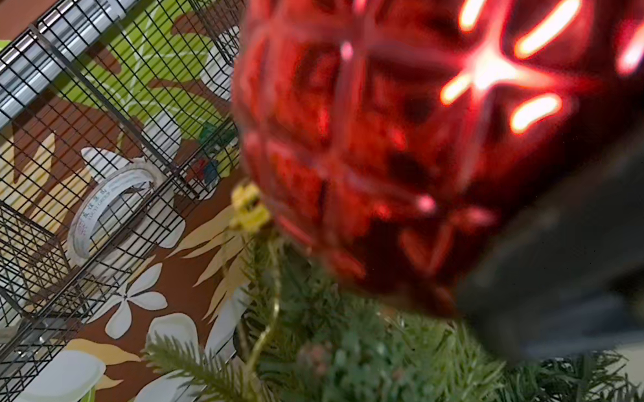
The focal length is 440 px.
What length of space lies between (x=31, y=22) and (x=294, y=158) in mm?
336

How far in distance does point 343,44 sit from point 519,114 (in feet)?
0.051

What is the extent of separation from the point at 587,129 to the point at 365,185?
1.8cm

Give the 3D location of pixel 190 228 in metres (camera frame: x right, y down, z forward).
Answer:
(-0.155, 0.031, 0.493)

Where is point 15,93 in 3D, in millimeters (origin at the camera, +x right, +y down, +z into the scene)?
(-225, -73, 303)

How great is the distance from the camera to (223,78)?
44.6 cm

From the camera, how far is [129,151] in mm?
412

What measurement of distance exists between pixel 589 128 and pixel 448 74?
12mm

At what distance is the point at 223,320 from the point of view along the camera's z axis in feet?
1.907

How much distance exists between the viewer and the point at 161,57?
0.395 meters

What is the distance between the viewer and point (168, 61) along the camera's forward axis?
1.318 feet

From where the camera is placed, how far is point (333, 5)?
40mm

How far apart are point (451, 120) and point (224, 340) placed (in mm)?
610

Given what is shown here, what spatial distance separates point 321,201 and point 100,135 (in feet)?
1.320

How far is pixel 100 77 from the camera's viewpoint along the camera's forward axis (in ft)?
1.201

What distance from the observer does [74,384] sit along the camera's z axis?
467mm

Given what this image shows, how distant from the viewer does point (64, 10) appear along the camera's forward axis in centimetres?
30.5

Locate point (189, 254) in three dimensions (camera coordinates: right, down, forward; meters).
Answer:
(-0.159, 0.061, 0.505)
